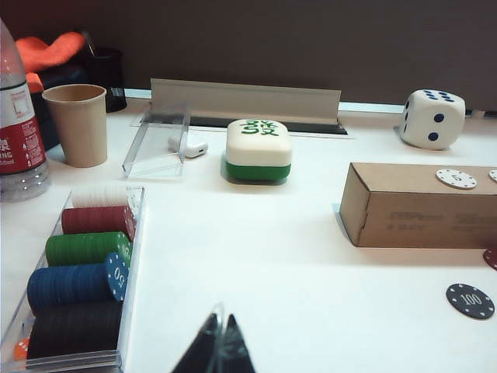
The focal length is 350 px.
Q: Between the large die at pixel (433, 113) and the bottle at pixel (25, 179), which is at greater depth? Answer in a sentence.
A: Of the large die at pixel (433, 113) and the bottle at pixel (25, 179), the one farther from the camera is the large die.
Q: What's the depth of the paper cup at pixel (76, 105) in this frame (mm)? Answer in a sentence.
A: The distance between the lens and the paper cup at pixel (76, 105) is 424 millimetres.
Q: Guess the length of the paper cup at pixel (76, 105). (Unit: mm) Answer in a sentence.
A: Taking its longest dimension, the paper cup at pixel (76, 105) measures about 109 millimetres.
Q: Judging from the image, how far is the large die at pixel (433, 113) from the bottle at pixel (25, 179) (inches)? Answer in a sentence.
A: Measured point to point, the large die at pixel (433, 113) and the bottle at pixel (25, 179) are 23.0 inches apart.
